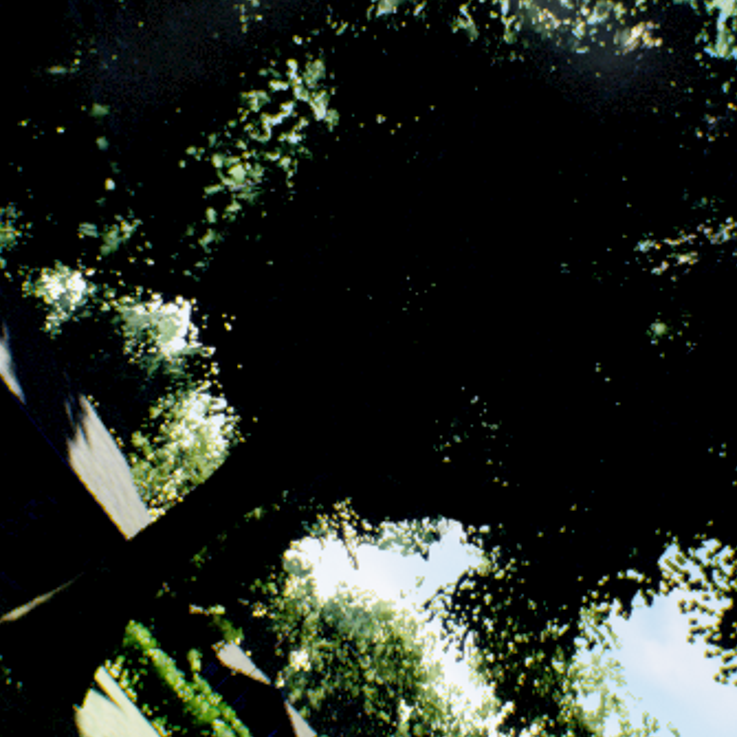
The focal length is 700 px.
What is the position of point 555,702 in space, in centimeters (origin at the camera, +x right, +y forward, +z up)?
(1162, 4296, -2036)

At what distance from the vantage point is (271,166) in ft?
49.9

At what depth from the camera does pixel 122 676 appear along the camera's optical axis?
31440 mm

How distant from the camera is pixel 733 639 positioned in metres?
18.4

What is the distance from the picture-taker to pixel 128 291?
3613 cm

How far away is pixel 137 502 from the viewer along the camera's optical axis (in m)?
32.0

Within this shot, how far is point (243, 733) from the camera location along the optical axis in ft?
176

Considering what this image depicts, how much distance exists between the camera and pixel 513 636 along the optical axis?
42142 mm

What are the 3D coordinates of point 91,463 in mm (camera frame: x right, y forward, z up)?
(-9216, 25083, -3141)

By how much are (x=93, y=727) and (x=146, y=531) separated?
5021 millimetres

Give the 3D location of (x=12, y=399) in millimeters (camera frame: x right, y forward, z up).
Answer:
(-9692, 20596, -796)

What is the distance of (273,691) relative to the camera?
77.5 metres

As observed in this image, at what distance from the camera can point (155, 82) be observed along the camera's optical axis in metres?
15.7

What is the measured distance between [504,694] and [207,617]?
19531mm
